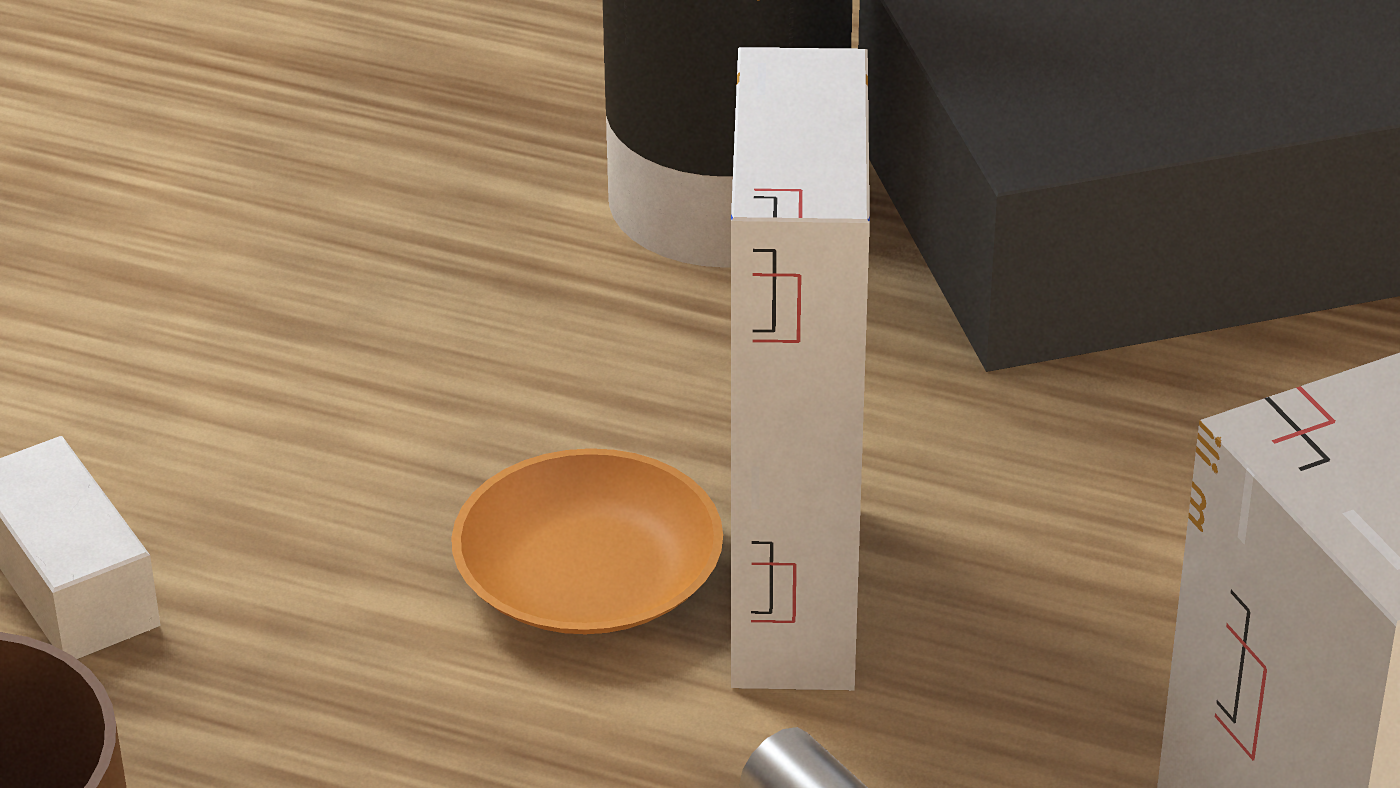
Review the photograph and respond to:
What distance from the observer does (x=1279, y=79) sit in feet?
3.800

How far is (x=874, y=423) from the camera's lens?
1.135 metres

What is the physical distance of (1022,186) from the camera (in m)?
1.110

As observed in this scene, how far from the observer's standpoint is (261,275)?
120.1 cm

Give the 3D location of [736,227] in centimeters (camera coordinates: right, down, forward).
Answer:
(1.0, -4.6, 92.3)

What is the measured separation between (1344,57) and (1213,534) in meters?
0.351

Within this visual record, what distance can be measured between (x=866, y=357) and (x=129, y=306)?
26.1 cm

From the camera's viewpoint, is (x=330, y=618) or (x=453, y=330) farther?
(x=453, y=330)

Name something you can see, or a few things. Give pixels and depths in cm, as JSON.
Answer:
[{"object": "bowl", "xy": [587, 540], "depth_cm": 108.3}, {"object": "block", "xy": [72, 552], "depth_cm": 103.9}]

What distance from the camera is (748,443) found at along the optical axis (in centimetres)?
97.2

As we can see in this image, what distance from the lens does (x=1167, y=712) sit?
3.020ft

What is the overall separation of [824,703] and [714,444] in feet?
0.420

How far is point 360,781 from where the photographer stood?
1.006 m

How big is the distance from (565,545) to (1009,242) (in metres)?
0.182

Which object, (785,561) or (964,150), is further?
(964,150)

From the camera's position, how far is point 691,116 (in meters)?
1.163

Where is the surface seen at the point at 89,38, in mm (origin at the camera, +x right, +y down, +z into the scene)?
(-240, -140, 1321)

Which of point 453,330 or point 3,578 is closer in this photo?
point 3,578
